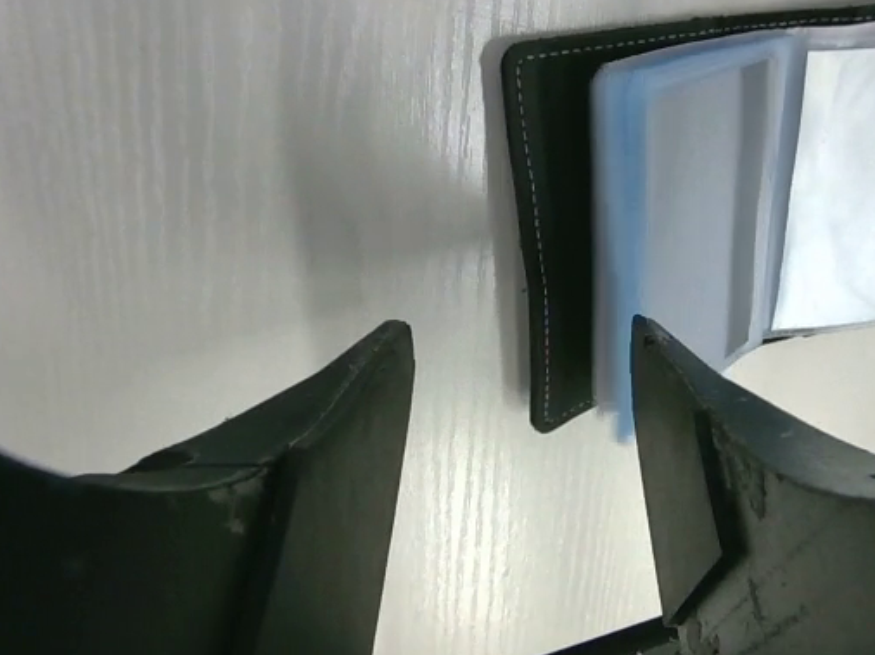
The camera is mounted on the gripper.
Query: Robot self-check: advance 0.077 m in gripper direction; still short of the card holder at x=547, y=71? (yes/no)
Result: No.
